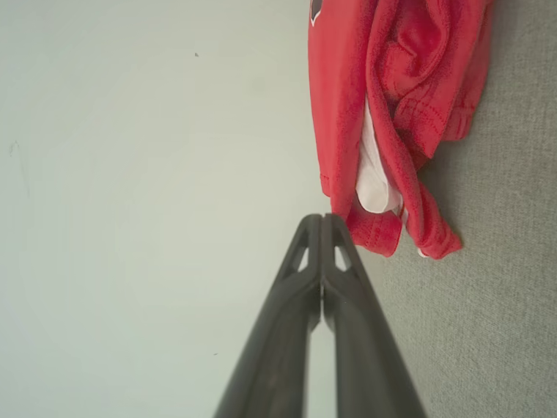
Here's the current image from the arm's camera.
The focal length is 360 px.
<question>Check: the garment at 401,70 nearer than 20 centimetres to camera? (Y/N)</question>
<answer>Y.</answer>
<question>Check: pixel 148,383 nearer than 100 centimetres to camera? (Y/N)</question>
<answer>Y.</answer>
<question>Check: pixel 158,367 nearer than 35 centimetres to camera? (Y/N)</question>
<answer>N.</answer>
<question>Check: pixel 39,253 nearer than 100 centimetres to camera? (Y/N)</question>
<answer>Y.</answer>
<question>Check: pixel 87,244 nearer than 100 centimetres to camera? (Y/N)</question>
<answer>Y.</answer>
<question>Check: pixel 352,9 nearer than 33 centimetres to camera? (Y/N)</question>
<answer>Y.</answer>
